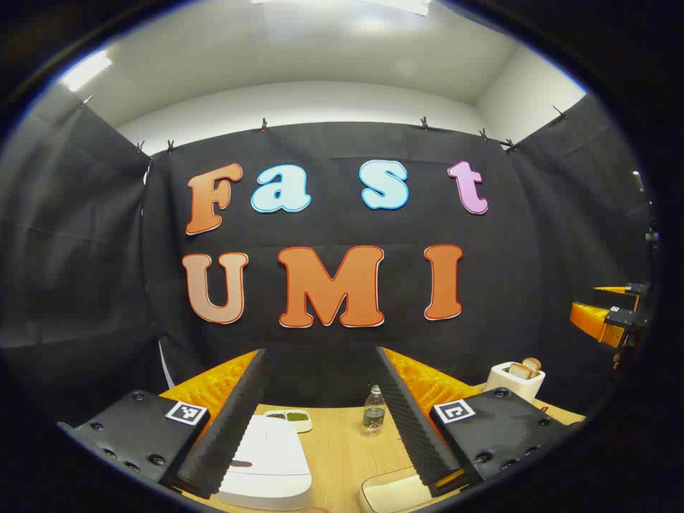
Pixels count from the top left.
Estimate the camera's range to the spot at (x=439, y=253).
70.1 centimeters
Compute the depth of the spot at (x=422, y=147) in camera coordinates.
80.9 centimeters
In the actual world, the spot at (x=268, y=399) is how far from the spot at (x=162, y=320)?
62.4 centimeters
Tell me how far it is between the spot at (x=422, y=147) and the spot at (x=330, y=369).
103.6 centimeters
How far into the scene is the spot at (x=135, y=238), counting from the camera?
72.8 centimeters
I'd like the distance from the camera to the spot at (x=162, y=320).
76.7 centimeters
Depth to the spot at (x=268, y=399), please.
69.9 centimeters
